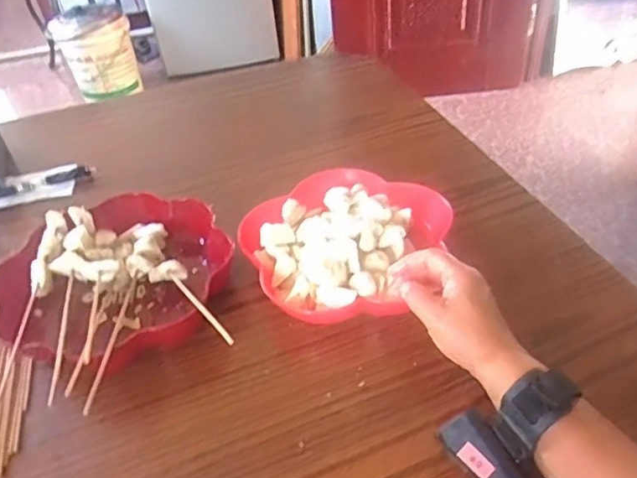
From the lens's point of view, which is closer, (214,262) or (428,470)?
(428,470)

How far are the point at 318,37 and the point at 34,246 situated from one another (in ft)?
6.820

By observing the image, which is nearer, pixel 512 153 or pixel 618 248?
pixel 618 248

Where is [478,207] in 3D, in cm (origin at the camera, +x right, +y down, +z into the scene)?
(17.7, -3.5, 60.9)

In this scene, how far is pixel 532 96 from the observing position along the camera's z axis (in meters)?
2.372

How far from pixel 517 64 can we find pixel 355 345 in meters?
2.292

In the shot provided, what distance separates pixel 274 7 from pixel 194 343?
2.479 m

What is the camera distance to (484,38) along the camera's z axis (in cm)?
234.6

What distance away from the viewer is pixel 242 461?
41.6cm

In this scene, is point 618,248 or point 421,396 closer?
point 421,396

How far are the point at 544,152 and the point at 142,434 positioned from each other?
1.840m

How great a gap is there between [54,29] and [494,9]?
1794 mm

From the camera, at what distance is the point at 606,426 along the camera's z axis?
34.5cm

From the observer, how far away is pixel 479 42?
2362 mm

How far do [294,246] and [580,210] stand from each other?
4.469ft

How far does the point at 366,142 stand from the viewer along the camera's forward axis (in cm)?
75.5

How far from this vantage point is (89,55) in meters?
2.386

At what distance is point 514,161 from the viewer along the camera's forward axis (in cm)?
199.2

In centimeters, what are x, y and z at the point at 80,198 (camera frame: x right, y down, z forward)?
(-28.0, -4.8, 69.8)

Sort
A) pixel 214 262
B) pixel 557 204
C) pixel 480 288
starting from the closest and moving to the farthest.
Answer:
pixel 480 288, pixel 214 262, pixel 557 204

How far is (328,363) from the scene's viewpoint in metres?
0.480

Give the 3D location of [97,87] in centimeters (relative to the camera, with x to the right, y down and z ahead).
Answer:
(-92.6, -63.8, 248.6)

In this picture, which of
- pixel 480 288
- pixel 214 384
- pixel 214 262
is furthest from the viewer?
pixel 214 262
